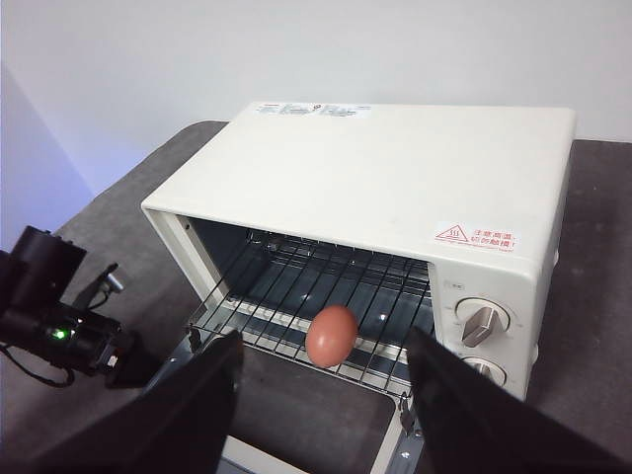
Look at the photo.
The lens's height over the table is 16.7 inches.
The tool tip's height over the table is 12.7 inches.
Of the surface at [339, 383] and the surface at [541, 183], the surface at [339, 383] is lower.
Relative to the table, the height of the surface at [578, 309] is 0.0 inches.
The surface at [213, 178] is 8.1 inches above the table.
